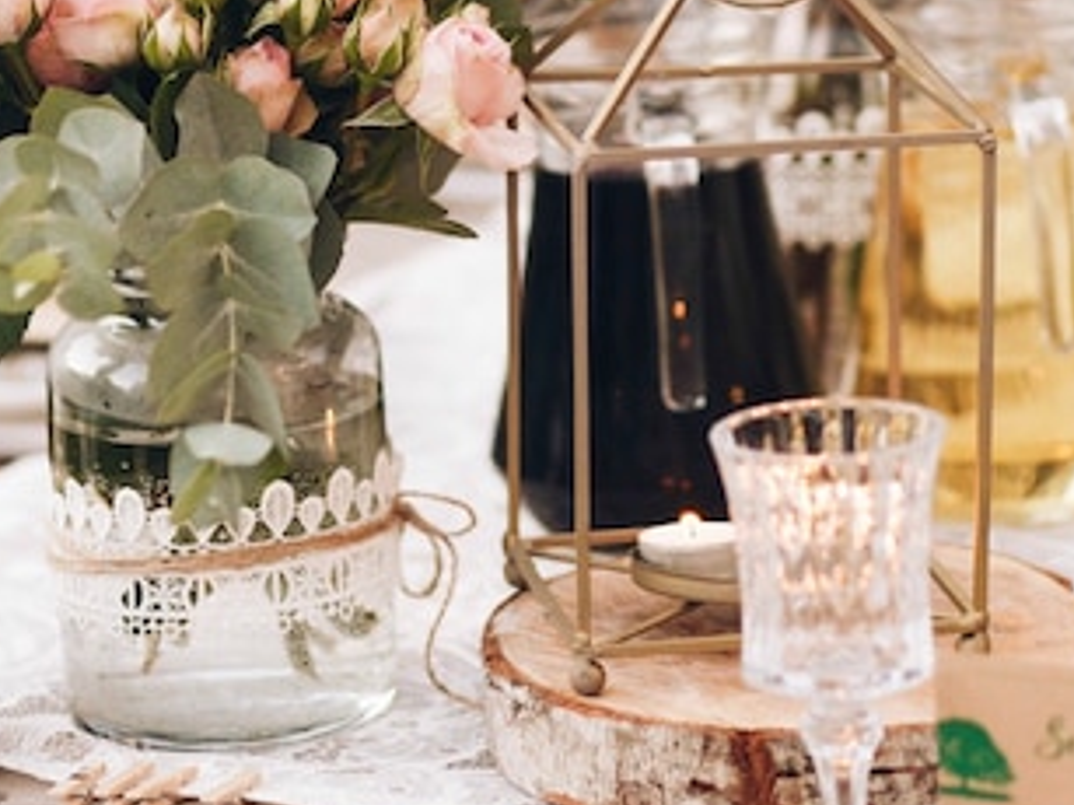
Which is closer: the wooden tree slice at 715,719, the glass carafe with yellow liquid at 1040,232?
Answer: wooden tree slice
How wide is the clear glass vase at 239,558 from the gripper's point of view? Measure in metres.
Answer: 0.10
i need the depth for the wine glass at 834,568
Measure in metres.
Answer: 1.18
